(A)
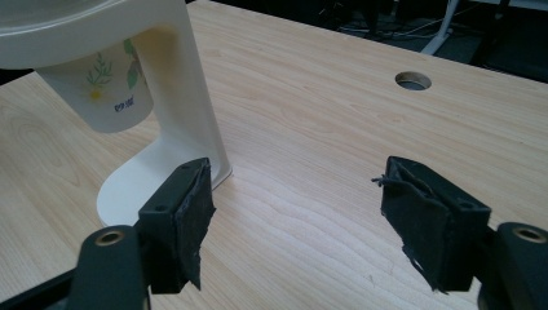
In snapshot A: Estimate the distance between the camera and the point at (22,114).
The camera is separated from the point at (22,114) by 16.1 inches.
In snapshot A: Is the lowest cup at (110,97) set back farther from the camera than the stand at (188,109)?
No.
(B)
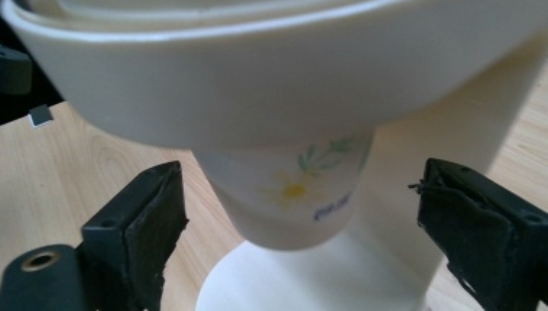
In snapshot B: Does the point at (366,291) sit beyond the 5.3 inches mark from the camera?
Yes.
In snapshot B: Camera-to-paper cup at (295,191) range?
The distance from the camera to the paper cup at (295,191) is 3.3 inches.
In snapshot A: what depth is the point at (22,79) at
The distance from the camera to the point at (22,79) is 18.8 inches.
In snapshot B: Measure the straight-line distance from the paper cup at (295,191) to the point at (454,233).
A string stretched from the paper cup at (295,191) to the point at (454,233) would measure 1.6 inches.
